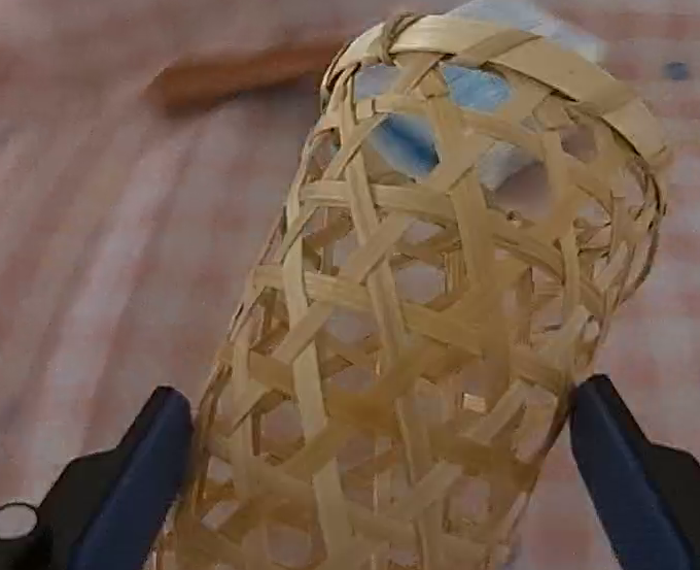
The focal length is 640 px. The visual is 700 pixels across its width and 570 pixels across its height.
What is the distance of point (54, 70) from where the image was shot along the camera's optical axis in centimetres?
33.1

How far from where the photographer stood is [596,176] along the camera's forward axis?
0.107 m

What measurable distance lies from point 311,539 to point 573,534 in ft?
0.365

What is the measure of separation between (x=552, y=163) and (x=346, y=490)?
63 mm

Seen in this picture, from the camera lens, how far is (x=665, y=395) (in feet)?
0.634

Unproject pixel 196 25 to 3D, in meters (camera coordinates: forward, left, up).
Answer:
(0.316, 0.085, 0.139)

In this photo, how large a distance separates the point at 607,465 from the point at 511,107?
0.202ft

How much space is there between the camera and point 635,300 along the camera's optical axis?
0.711ft

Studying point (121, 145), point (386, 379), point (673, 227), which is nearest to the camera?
point (386, 379)

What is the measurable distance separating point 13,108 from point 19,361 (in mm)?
201

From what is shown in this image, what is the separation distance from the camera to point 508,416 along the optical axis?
98 millimetres

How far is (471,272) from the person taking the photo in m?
0.097

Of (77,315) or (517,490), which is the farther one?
(77,315)

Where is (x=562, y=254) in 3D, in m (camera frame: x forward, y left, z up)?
(0.102, -0.035, 0.005)

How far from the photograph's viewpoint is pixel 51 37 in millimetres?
311

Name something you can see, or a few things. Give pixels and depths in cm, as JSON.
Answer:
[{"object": "woven bamboo tube basket", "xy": [412, 366], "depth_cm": 9.5}]

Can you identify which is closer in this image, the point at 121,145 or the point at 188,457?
the point at 188,457

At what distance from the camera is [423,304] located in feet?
0.321
